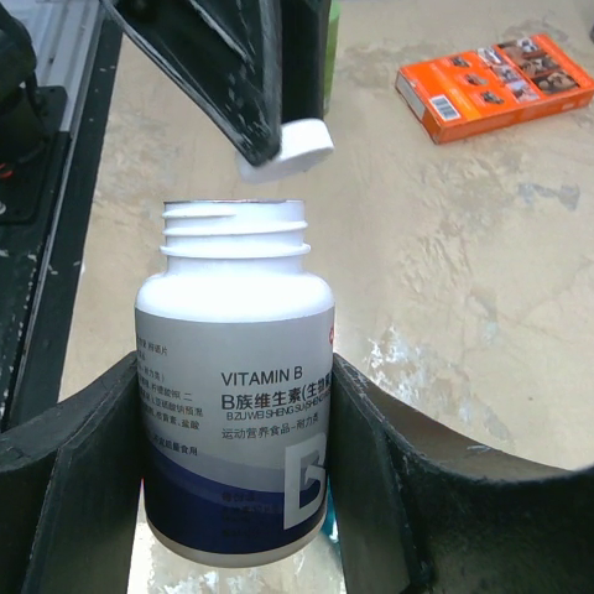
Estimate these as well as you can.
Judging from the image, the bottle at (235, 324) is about 0.082m long.
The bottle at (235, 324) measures 0.045m across.
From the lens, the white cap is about 0.177m away.
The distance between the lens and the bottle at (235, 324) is 0.101m.
